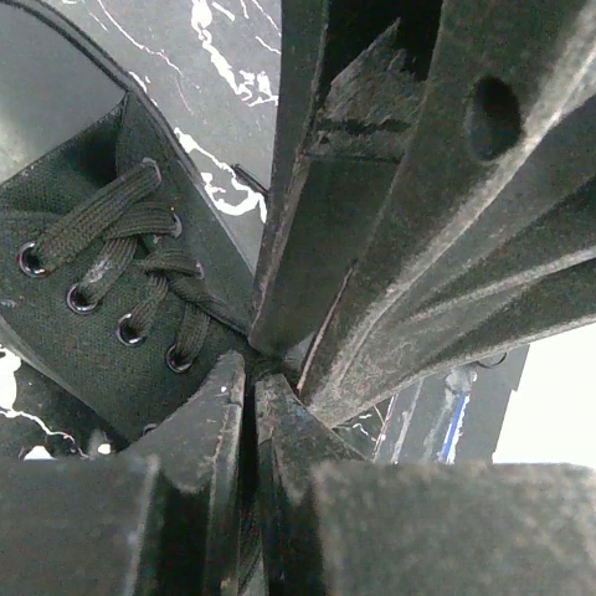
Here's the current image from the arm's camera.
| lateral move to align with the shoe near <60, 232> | 4.9cm left |
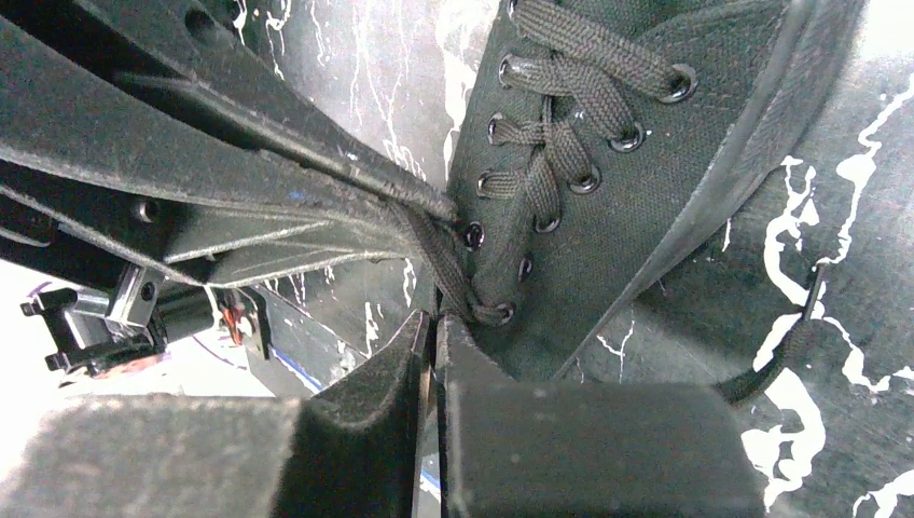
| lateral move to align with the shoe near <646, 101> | 5.4cm right |
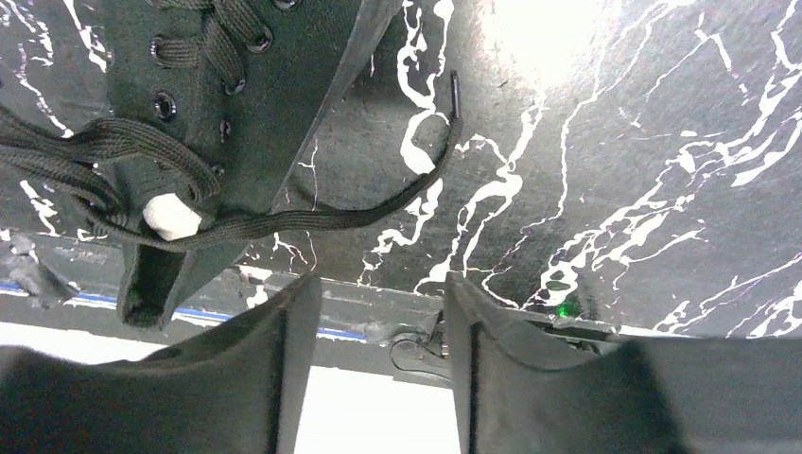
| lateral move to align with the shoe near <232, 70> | 4.3cm left |
